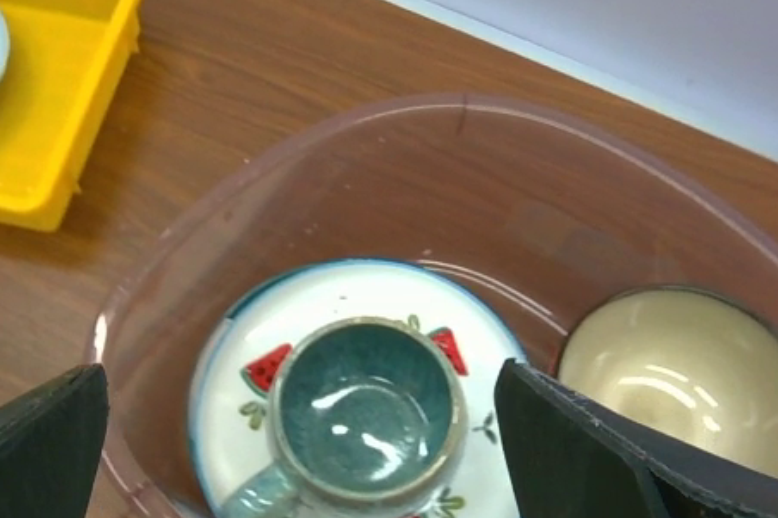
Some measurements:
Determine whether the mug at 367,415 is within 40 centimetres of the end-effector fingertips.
yes
